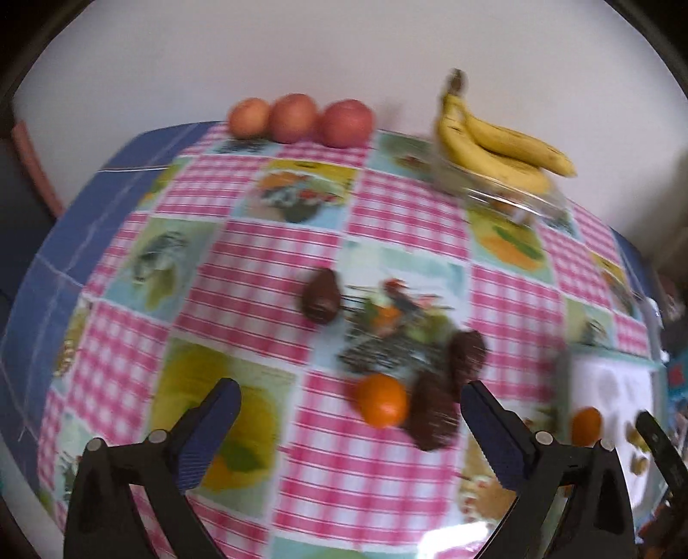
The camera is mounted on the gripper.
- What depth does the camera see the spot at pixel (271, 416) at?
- I'd estimate 0.163 m.
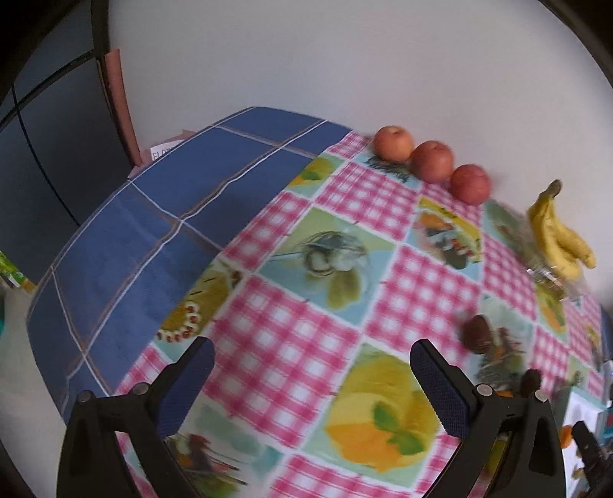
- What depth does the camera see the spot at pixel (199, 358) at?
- I'd estimate 0.085 m.
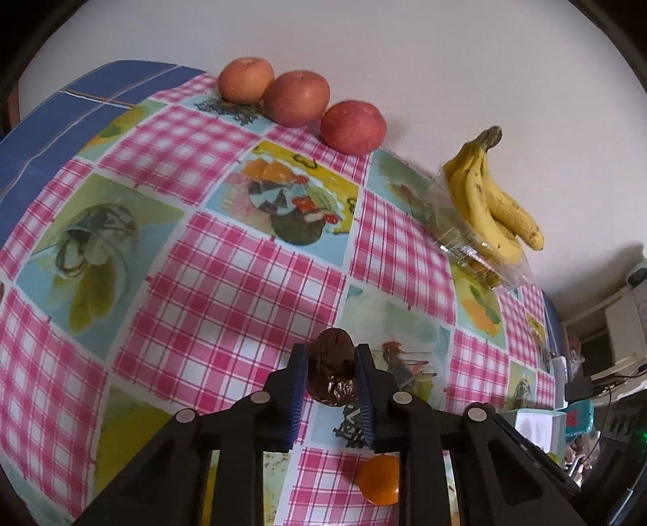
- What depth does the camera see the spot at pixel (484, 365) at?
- I'd estimate 0.216 m.
